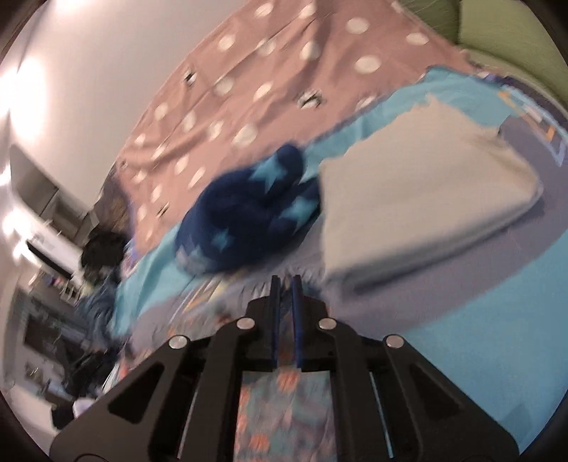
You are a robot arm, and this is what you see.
Input: camera to the surface at (310, 97) distance pls
Output: 19.8 inches
Input: farther from camera: the surface at (372, 336) than the surface at (292, 207)?
Output: Nope
Input: Find the distance between the surface at (348, 56) and the camera.
Output: 18.2 inches
Input: Camera-to-surface at (354, 387) range?
Output: 1.9 inches
Input: From where this photo was taken, how far away is the surface at (435, 131)?
Output: 7.5 inches
Input: What's the camera depth reading for the surface at (233, 42)?
Output: 22.8 inches
Input: I'm wondering how far the surface at (233, 42) is from the surface at (310, 97).
Output: 17.1 inches
